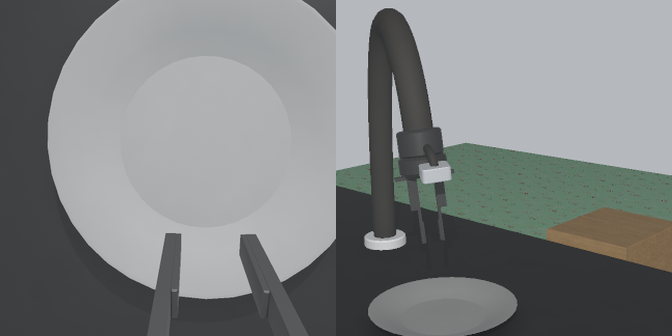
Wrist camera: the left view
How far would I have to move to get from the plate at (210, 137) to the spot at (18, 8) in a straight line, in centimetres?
19.6 cm
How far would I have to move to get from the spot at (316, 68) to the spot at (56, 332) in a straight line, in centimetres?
32.1 cm
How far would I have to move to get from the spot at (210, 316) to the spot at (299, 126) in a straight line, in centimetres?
18.1 cm
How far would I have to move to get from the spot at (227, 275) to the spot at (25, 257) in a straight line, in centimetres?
18.4 cm
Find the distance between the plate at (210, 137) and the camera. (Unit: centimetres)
22.9 cm
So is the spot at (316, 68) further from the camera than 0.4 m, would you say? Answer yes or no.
No
